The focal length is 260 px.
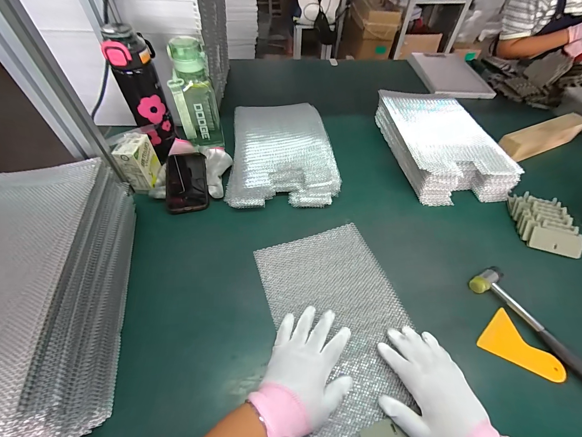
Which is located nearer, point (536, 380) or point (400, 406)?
point (400, 406)

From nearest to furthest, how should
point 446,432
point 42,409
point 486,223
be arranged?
1. point 42,409
2. point 446,432
3. point 486,223

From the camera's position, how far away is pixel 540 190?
0.661 metres

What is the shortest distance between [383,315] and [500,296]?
196 mm

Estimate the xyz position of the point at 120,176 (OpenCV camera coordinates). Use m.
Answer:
(-0.335, -0.082, 0.502)

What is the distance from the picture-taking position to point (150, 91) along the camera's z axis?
0.507 meters

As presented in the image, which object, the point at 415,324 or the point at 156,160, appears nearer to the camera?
the point at 415,324

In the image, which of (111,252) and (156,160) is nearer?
(111,252)

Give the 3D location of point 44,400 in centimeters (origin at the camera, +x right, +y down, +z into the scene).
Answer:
(-23.5, 17.3, 24.4)

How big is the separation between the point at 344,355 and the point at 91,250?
1.252 feet

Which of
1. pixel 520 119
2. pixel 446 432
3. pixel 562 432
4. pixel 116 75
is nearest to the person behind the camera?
pixel 446 432

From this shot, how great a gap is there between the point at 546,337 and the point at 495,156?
35.6 centimetres

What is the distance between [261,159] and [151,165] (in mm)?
226

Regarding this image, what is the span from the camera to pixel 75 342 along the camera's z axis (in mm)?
289

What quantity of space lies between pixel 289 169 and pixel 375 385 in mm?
396

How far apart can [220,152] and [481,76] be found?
0.993 meters

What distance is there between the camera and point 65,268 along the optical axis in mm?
298

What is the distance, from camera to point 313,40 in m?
2.087

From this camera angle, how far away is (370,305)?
416 millimetres

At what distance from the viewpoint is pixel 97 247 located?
35.9 centimetres

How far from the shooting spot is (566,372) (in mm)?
356

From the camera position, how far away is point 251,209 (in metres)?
0.512

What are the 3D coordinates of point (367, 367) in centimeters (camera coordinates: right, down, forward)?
(10.8, 20.9, 36.0)
